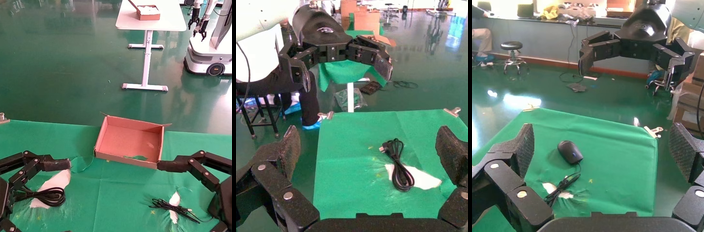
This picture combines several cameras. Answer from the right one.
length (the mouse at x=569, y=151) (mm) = 93
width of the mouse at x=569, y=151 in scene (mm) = 57
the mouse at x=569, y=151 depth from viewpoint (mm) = 675
